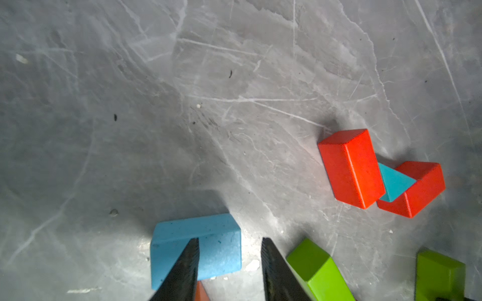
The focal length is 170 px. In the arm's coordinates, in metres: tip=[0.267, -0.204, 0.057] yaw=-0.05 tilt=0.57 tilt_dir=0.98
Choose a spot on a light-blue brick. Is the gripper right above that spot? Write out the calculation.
Light-blue brick: pixel (216, 230)
Going straight down, the gripper lands at: (228, 232)
Gap right in the picture ≈ -0.007 m
Gap up in the picture ≈ 0.001 m
Picture right, in the arm's axes = (cos(yaw), sin(yaw)) = (cos(-0.05), sin(-0.05)) = (0.999, -0.050)
Picture up, in the arm's axes = (-sin(yaw), cos(yaw)) = (0.050, 0.999)
Move = gap right * picture right + gap up * picture up = -0.007 * (0.999, -0.050) + 0.001 * (0.050, 0.999) = (-0.007, 0.001) m
Target = tip + move = (0.267, -0.204) + (-0.007, 0.001) = (0.260, -0.203) m
Distance to move = sqrt((-0.007)^2 + 0.001^2) = 0.007 m
Lined up (within 0.02 m)? 0.007 < 0.02, so yes
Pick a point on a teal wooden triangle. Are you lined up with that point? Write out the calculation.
Teal wooden triangle: pixel (397, 182)
Going straight down, the gripper lands at: (228, 232)
Gap right in the picture ≈ 0.162 m
Gap up in the picture ≈ 0.022 m
Picture right, in the arm's axes = (cos(yaw), sin(yaw)) = (cos(-0.05), sin(-0.05)) = (0.999, -0.050)
Picture up, in the arm's axes = (-sin(yaw), cos(yaw)) = (0.050, 0.999)
Move = gap right * picture right + gap up * picture up = 0.162 * (0.999, -0.050) + 0.022 * (0.050, 0.999) = (0.163, 0.014) m
Target = tip + move = (0.267, -0.204) + (0.163, 0.014) = (0.430, -0.190) m
Distance to move = sqrt(0.163^2 + 0.014^2) = 0.164 m
Lined up (within 0.02 m)? 0.164 >= 0.02, so no
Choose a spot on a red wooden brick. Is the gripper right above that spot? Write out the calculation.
Red wooden brick: pixel (347, 152)
Going straight down, the gripper lands at: (228, 232)
Gap right in the picture ≈ 0.101 m
Gap up in the picture ≈ 0.049 m
Picture right, in the arm's axes = (cos(yaw), sin(yaw)) = (cos(-0.05), sin(-0.05)) = (0.999, -0.050)
Picture up, in the arm's axes = (-sin(yaw), cos(yaw)) = (0.050, 0.999)
Move = gap right * picture right + gap up * picture up = 0.101 * (0.999, -0.050) + 0.049 * (0.050, 0.999) = (0.103, 0.044) m
Target = tip + move = (0.267, -0.204) + (0.103, 0.044) = (0.370, -0.160) m
Distance to move = sqrt(0.103^2 + 0.044^2) = 0.112 m
Lined up (within 0.02 m)? 0.112 >= 0.02, so no
